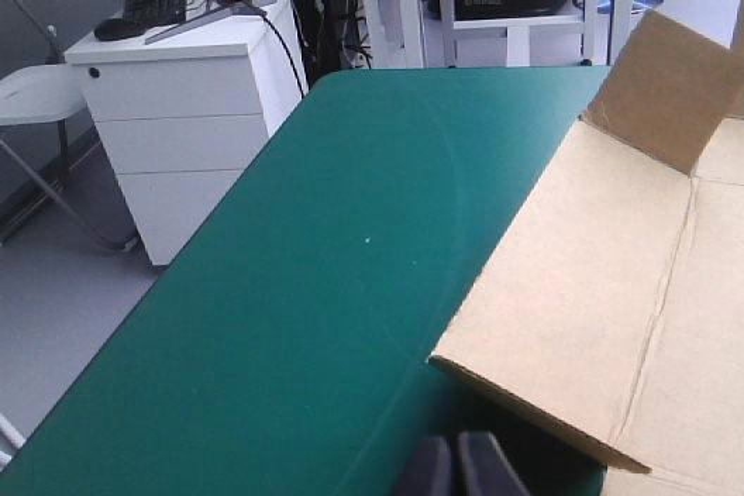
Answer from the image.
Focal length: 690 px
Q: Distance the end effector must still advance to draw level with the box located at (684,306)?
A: 28.0 cm in the pointing direction.
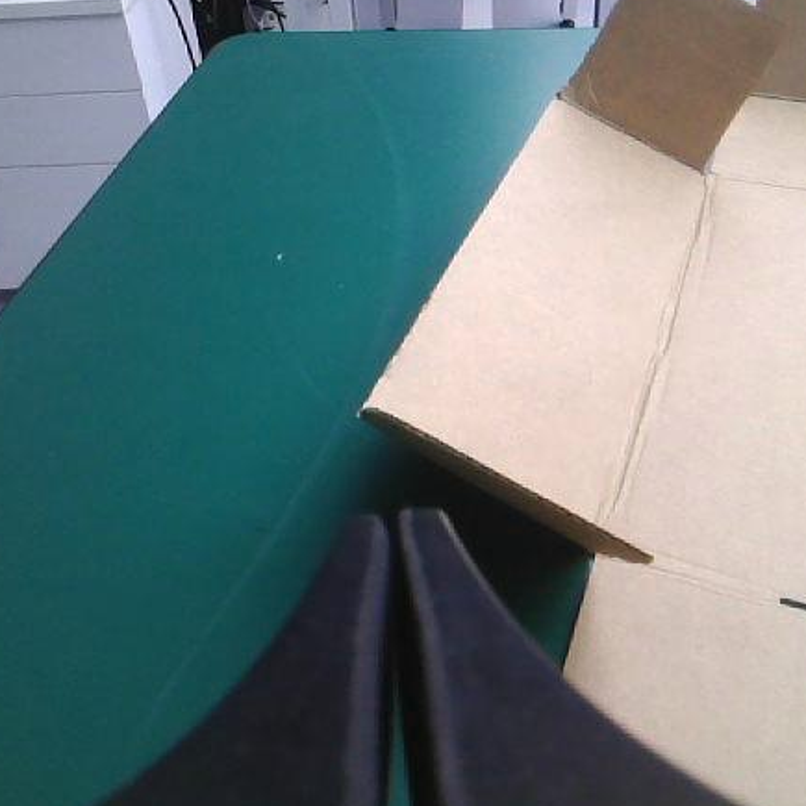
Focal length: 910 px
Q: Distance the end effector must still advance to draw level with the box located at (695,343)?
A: 28.0 cm in the pointing direction.
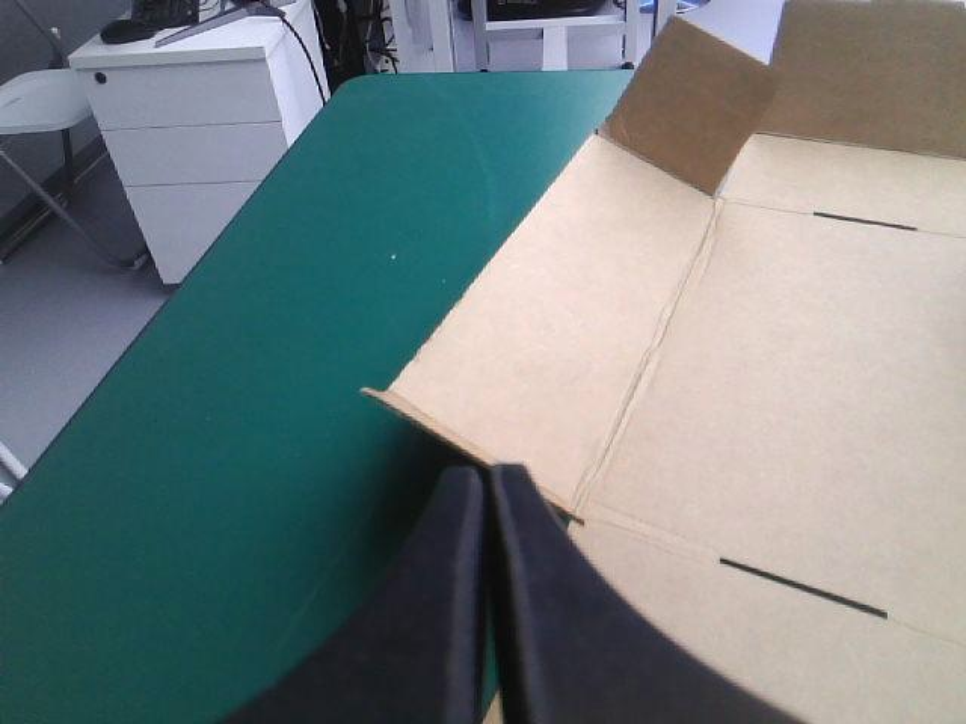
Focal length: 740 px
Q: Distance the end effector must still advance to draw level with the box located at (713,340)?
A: 18.6 cm in the pointing direction.
